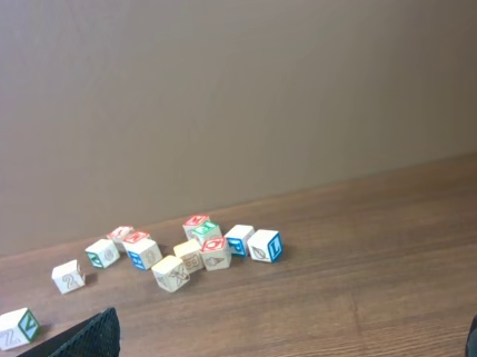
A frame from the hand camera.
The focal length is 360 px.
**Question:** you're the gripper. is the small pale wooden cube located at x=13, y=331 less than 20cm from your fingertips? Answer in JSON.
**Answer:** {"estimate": false}

